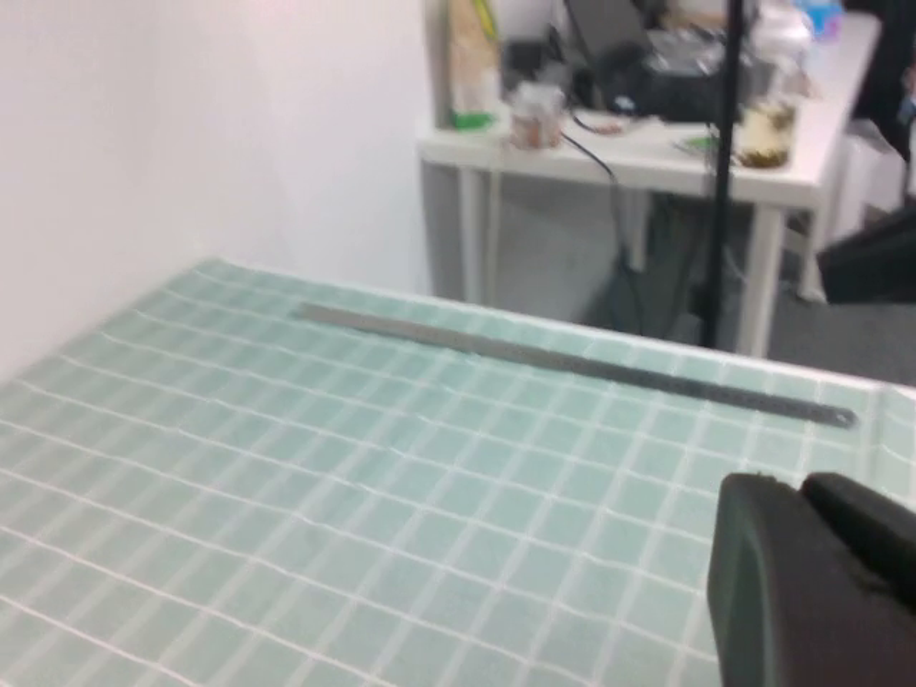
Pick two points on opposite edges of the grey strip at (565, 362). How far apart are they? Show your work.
Physical size: about 52.4 cm
Edges: (300, 310), (856, 420)
Size in pixels = sqrt((856 - 300)^2 + (420 - 310)^2) = 567 px
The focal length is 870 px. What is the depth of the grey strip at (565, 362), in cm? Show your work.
Depth = focal length * physical size / size in pixels = 870 * 52.4 / 567 = 80.4 cm
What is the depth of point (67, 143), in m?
0.813
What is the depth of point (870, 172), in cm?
212.3
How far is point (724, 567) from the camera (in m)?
0.103
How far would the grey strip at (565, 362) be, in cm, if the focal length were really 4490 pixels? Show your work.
Depth = focal length * physical size / size in pixels = 4490 * 52.4 / 567 = 414.9 cm
